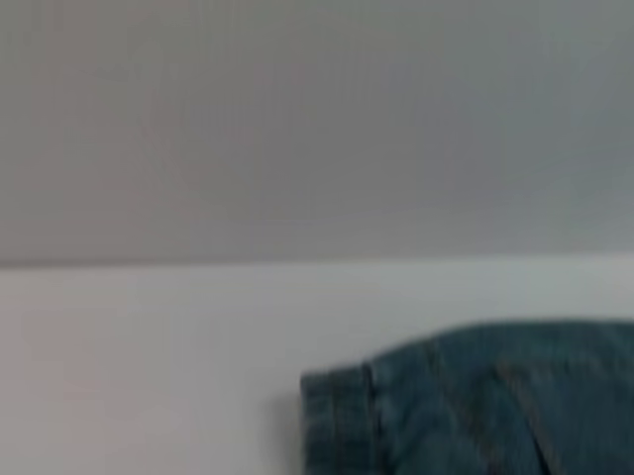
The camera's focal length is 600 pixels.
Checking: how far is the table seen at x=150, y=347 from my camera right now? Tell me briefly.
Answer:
Close to 442 millimeters.
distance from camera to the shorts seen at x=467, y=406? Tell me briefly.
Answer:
About 397 millimeters from the camera.
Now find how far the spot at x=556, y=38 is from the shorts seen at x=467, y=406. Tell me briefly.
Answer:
~266 millimeters
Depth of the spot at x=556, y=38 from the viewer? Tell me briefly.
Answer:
Roughly 434 millimeters from the viewpoint.
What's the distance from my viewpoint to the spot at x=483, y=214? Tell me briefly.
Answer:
Looks like 513 millimeters.
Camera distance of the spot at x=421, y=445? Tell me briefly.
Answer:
About 371 millimeters from the camera.
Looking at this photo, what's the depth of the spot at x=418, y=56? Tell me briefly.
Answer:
The depth is 430 millimeters.
